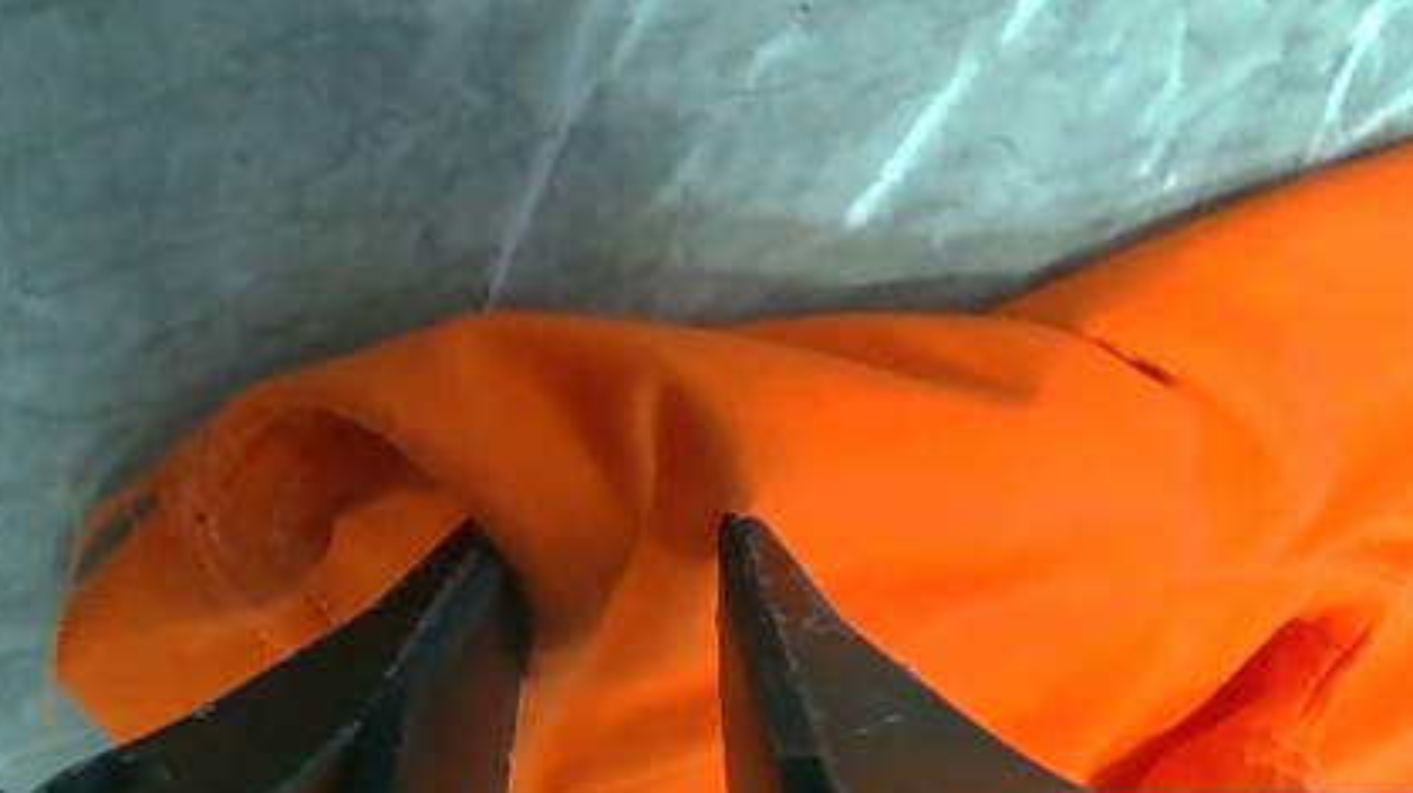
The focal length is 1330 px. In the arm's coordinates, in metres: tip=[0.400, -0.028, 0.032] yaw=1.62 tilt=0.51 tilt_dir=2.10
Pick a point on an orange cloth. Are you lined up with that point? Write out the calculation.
Orange cloth: at (1347, 484)
Where the gripper would land: (616, 533)
Error right in the image ≈ 0.149 m
Error up in the image ≈ -0.057 m, after correcting for the viewing angle (in raw pixels, the point is above the landing spot)
Image right, in the arm's axes = (cos(yaw), sin(yaw)) = (cos(1.62), sin(1.62)) = (-0.049, 0.999)
Image up, in the arm's axes = (-sin(yaw), cos(yaw)) = (-0.999, -0.049)
Move = error right × image right + error up × image up = 0.149 × (-0.049, 0.999) + (-0.057) × (-0.999, -0.049) = (0.050, 0.152) m
New position = tip + move = (0.400, -0.028) + (0.050, 0.152) = (0.450, 0.124) m
Distance to move = √(0.050² + 0.152²) = 0.160 m
Lined up (within 0.02 m)? 0.160 ≥ 0.02, so no
